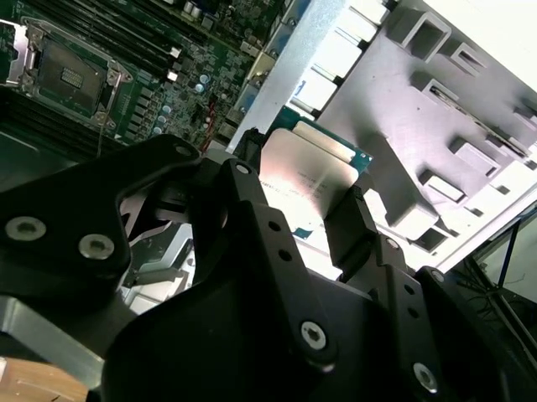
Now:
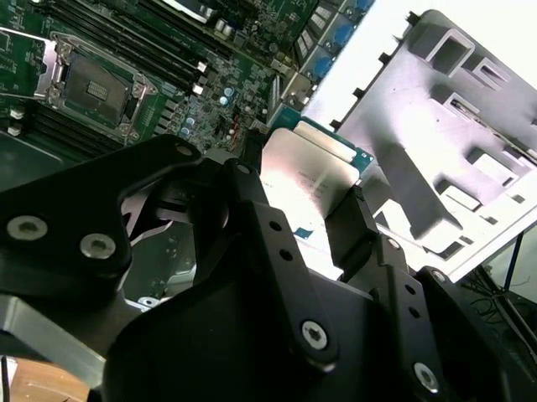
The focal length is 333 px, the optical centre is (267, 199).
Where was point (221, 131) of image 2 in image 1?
[199, 119]
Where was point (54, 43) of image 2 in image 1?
[24, 28]
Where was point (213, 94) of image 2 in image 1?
[189, 81]
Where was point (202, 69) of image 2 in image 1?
[176, 55]
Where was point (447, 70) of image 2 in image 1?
[424, 56]
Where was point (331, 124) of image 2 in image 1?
[311, 113]
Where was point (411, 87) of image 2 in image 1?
[391, 74]
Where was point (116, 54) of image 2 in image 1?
[89, 40]
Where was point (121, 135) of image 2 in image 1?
[97, 124]
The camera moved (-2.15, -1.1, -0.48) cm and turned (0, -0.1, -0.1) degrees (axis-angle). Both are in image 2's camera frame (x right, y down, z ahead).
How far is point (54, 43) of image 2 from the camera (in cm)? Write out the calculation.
In image 1: (24, 28)
Lens distortion: small
Corrected for the turn = (24, 28) rotated by (0, 0.1, 0.1) degrees = (25, 28)
Disparity in x = 25 - 54 = -29 px
Pixels from centre = 25 - 267 = -242 px
Depth = (focal length × move right - pixels from centre × move ahead) / disparity = (333 × (-2.15) - (-242) × (-0.48)) / (-29) = (-715.95 - 116.16) / (-29) = -832.11 / (-29) = 28.7 cm
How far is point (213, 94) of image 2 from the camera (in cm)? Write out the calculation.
In image 1: (189, 81)
Lens distortion: small
Corrected for the turn = (189, 81) rotated by (0, 0.1, 0.1) degrees = (190, 81)
Disparity in x = 190 - 213 = -23 px
Pixels from centre = 190 - 267 = -77 px
Depth = (focal length × move right - pixels from centre × move ahead) / disparity = (333 × (-2.15) - (-77) × (-0.48)) / (-23) = (-715.95 - 36.96) / (-23) = -752.91 / (-23) = 32.7 cm
